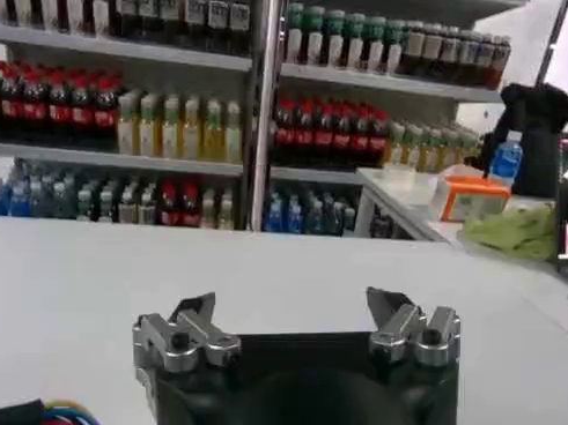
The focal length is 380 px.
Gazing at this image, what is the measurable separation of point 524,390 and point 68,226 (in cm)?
64.7

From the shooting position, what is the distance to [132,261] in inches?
20.77

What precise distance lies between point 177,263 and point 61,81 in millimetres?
1050

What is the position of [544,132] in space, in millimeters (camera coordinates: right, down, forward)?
(839, -258, 1225)

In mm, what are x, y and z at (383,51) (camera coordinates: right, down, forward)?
(357, -579, 1380)

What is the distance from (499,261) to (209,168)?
96.5cm

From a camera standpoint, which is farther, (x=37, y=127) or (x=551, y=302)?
(x=37, y=127)

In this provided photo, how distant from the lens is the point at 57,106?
49.16 inches

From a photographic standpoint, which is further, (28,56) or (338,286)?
(28,56)

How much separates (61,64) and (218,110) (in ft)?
2.276

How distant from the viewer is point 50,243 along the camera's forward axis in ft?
1.796

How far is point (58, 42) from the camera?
1.197 m

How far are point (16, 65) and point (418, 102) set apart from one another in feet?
5.202

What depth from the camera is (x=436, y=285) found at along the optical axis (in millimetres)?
576

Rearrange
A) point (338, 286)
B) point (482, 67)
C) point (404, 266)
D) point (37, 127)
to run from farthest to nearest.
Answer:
point (482, 67), point (37, 127), point (404, 266), point (338, 286)

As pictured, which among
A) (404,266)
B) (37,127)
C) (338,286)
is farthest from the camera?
(37,127)

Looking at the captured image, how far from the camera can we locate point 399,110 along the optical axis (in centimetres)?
175.0

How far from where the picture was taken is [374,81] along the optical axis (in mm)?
1370

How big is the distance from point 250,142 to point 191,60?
0.330 m

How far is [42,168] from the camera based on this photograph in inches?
58.96

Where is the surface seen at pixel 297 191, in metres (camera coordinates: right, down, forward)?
(0.058, -0.090, 1.626)

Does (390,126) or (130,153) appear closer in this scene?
(130,153)

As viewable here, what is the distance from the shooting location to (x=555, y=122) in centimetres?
129.4
